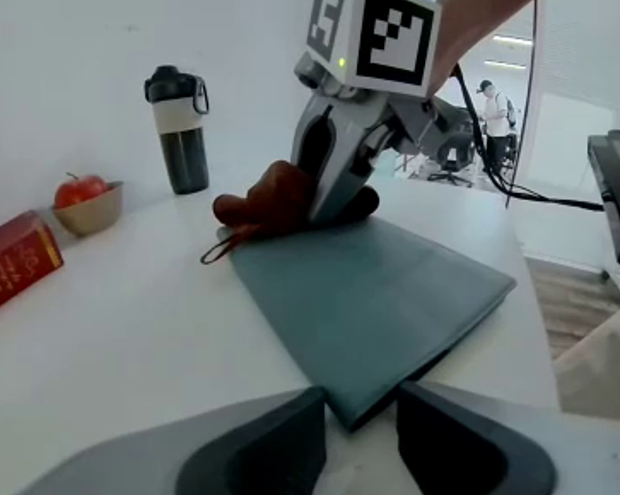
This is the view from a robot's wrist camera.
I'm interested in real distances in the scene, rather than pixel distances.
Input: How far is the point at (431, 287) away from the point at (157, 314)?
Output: Approx. 193 millimetres.
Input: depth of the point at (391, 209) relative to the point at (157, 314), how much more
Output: Approx. 160 millimetres.
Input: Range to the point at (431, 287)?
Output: Approx. 156 millimetres.
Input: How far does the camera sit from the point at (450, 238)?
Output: Approx. 253 millimetres.
